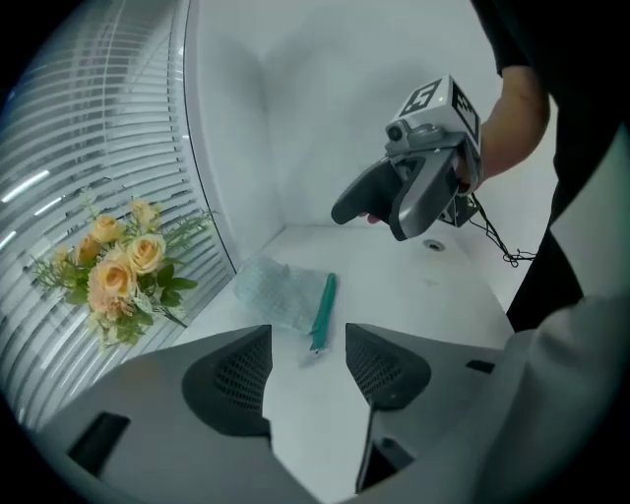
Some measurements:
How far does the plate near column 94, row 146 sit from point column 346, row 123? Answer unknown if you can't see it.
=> unknown
